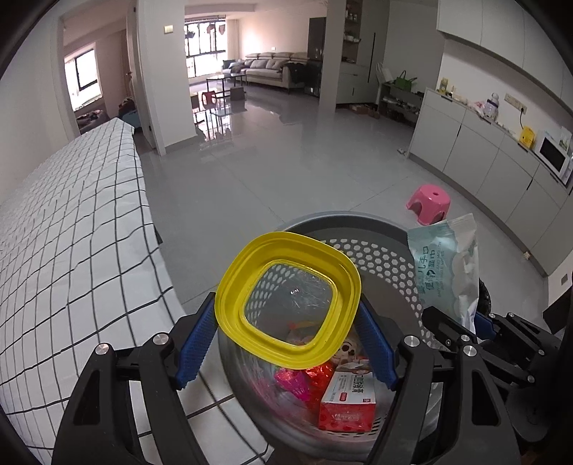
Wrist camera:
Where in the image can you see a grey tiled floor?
(286,179)
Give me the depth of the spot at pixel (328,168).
Its depth is about 1.69 m.
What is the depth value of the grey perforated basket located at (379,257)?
I'd estimate 0.28 m.
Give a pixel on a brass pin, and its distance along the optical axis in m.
I don't see any brass pin in this image.
